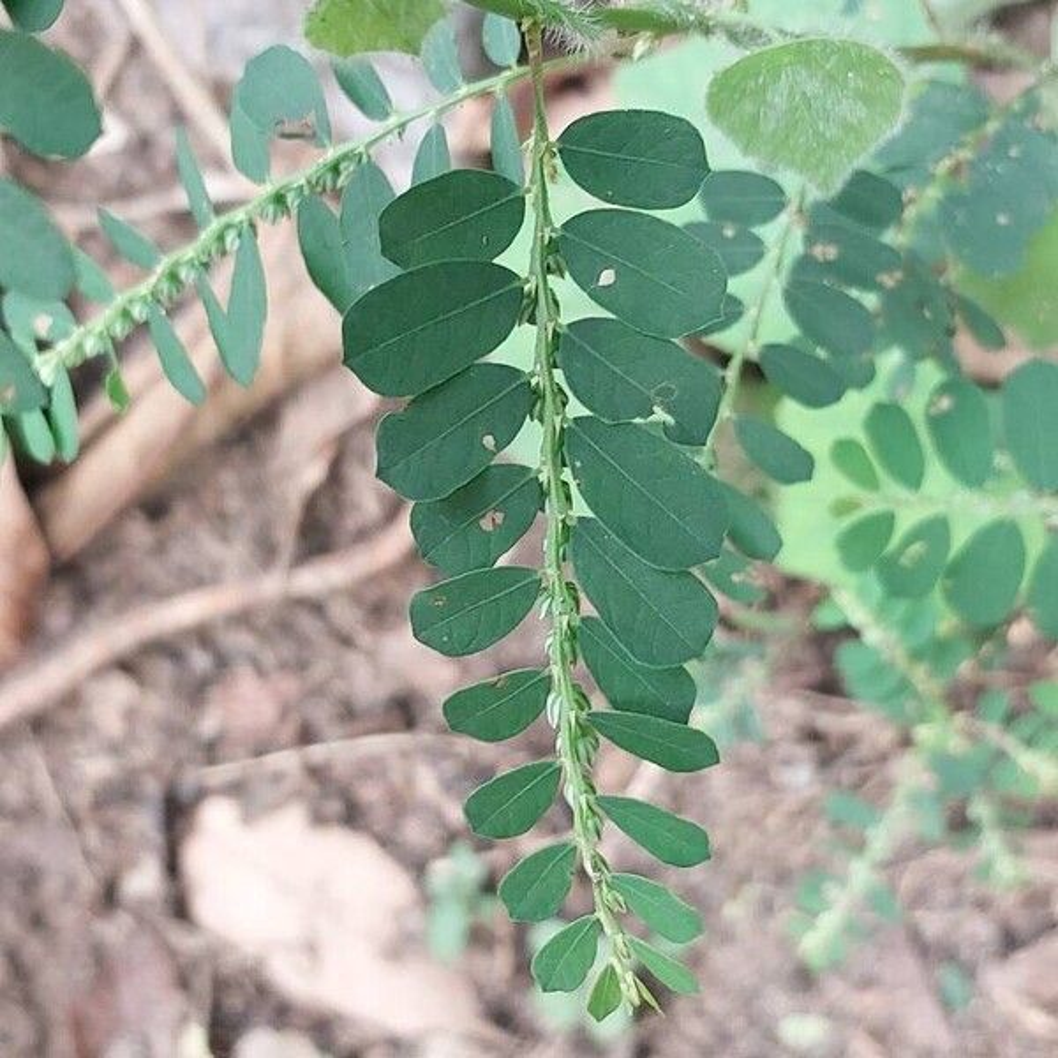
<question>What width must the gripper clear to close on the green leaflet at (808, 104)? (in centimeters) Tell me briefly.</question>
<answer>1.6 cm wide.</answer>
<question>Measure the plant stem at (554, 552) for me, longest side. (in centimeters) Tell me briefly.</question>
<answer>close to 8.7 cm</answer>
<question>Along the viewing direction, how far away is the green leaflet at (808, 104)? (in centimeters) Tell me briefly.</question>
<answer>Close to 17.0 cm.</answer>
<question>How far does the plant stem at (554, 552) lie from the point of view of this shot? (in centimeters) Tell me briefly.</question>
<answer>Depth: 18.1 cm.</answer>
